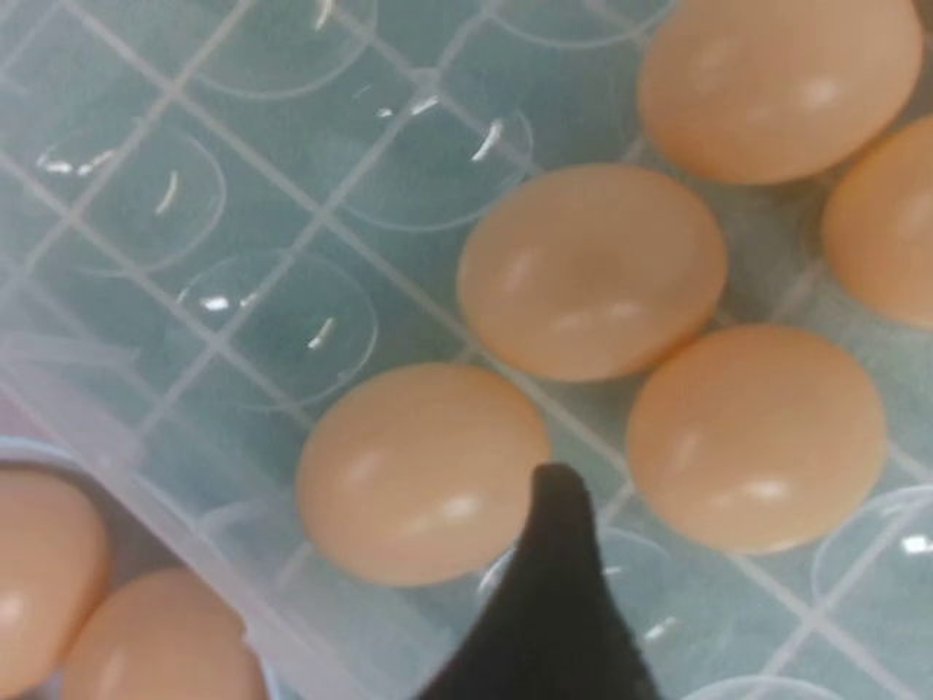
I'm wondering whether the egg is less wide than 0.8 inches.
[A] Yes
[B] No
B
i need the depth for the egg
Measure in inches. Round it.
6 inches
